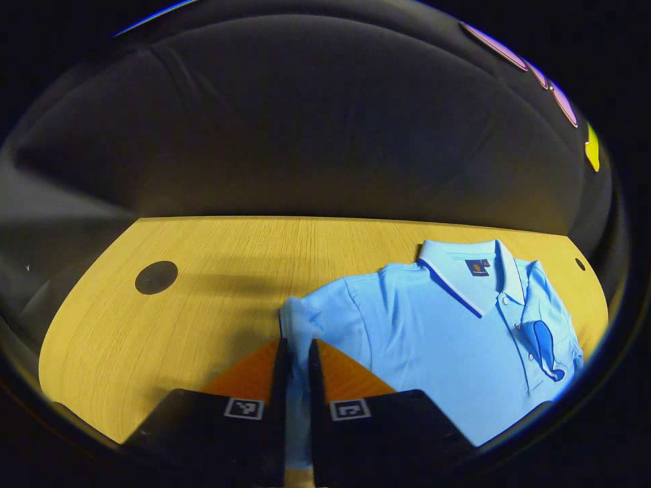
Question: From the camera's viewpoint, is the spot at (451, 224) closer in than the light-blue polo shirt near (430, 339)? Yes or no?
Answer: no

